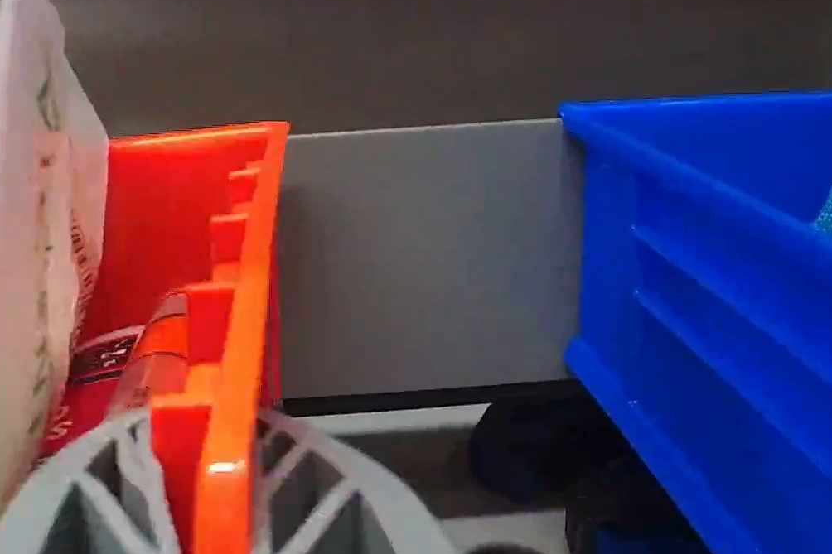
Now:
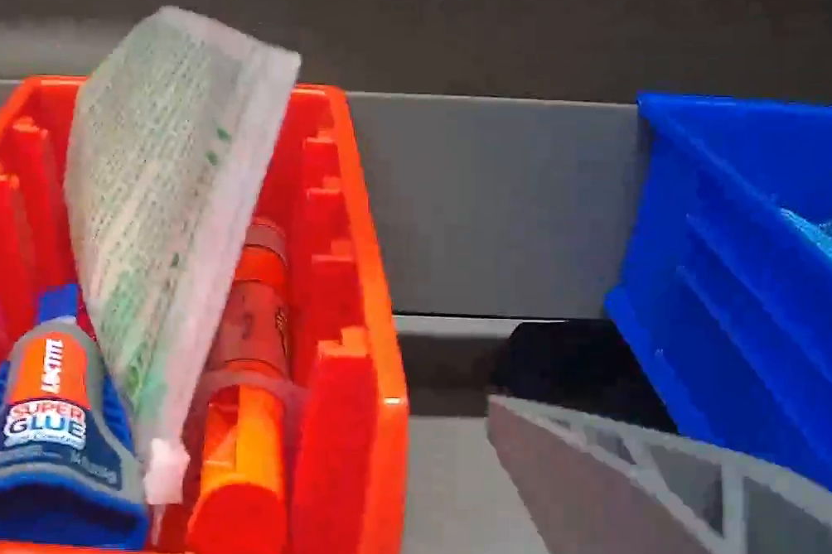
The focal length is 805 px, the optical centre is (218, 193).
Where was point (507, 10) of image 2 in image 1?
[422, 59]
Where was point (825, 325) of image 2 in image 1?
[816, 312]
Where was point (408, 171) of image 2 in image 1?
[309, 223]
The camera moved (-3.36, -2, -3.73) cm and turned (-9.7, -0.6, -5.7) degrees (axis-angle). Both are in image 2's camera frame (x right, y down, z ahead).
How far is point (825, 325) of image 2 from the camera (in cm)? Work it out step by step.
Same point in image 1: (816, 312)
Lens distortion: too large to triangulate
Depth by eye ≈ 16.0 cm
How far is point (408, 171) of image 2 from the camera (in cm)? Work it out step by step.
Same point in image 1: (309, 223)
Lens distortion: small
Without the rotation = (309, 223) rotated by (9.7, 0.6, 5.7) degrees = (322, 96)
Parallax in x = 322 - 408 = -86 px
Pixels from centre = 322 - 218 = 104 px
Depth = (focal length · move right - pixels from centre · move ahead) / parallax = (805 · (-3.36) - 104 · (-3.73)) / (-86) = (-2704.8 - (-387.92)) / (-86) = -2316.88 / (-86) = 26.9 cm
